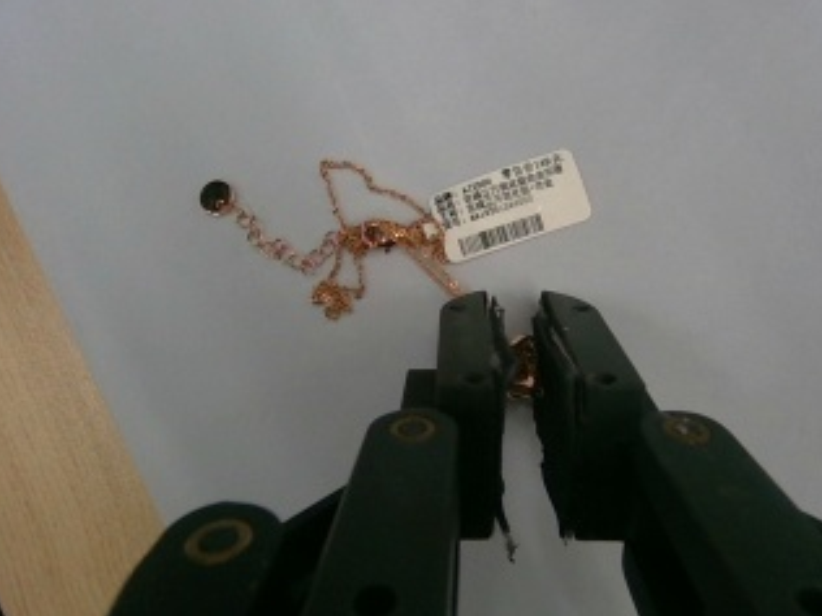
The real-world width of the white barcode tag is close to 15 mm.
The length of the white barcode tag is about 29 mm.
In this image, the depth of the white barcode tag is roughly 114 mm.
